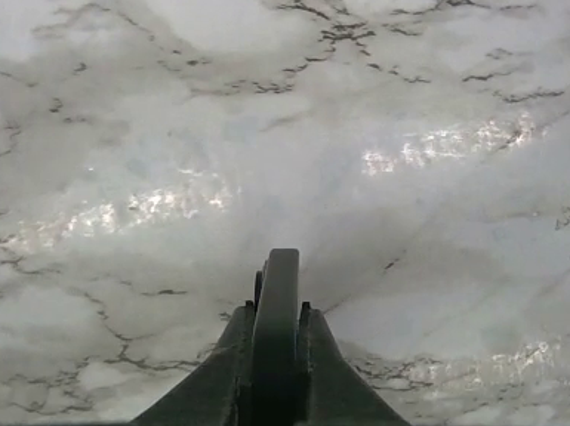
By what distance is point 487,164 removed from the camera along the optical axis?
17.6 centimetres

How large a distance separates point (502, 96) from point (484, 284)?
2.28 inches

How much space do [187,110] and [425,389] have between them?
0.116m

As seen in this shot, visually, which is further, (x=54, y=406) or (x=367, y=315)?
(x=367, y=315)

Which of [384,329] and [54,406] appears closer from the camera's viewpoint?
[54,406]

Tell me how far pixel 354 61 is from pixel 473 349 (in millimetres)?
98

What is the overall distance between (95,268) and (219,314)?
1.65 inches

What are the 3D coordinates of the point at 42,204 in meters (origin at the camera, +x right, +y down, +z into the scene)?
(-0.076, -0.002, 0.184)

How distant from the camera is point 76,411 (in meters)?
0.105

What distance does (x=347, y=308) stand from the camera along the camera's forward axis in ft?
0.601

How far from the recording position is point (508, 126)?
6.86 inches

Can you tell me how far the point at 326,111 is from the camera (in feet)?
0.579

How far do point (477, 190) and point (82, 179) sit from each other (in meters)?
0.122

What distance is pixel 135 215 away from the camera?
183 mm

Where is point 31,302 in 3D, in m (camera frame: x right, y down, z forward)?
(-0.081, 0.029, 0.188)

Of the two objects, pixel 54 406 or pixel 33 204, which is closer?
pixel 54 406

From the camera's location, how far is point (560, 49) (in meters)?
0.171

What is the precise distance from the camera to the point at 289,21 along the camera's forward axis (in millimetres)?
174

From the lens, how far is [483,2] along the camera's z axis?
17.1cm

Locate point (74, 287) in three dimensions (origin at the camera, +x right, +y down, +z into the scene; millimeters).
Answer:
(-67, 24, 187)

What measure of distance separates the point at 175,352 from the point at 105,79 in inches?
3.46
